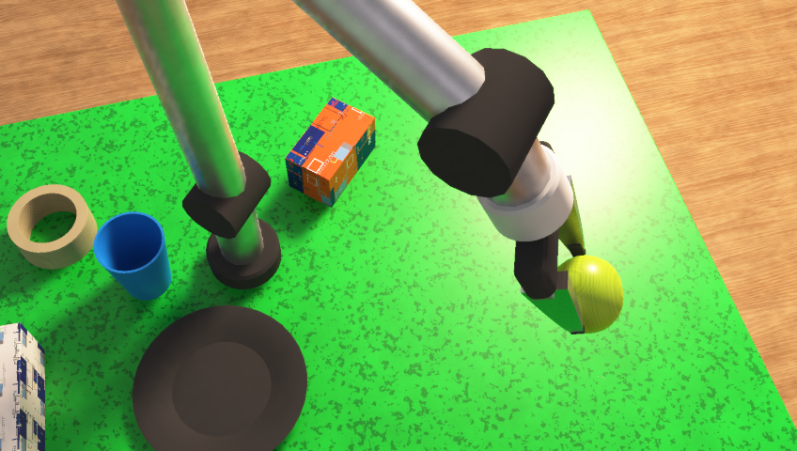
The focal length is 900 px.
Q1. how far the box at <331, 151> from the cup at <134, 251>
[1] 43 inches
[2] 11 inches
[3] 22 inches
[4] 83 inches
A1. [2]

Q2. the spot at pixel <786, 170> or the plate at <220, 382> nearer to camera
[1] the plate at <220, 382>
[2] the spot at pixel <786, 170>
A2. [1]

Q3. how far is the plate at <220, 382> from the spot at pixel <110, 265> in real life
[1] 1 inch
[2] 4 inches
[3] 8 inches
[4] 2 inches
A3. [3]

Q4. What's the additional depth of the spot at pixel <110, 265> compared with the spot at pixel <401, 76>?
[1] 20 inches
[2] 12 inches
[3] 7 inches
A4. [1]

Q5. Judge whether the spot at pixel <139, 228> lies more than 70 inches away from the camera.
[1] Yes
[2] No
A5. [2]

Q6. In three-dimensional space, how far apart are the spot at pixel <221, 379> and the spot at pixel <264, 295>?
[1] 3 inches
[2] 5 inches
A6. [2]

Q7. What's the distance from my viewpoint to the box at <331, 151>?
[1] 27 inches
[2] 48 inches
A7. [2]

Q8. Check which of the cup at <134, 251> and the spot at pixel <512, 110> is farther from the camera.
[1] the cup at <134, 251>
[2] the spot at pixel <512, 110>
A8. [1]

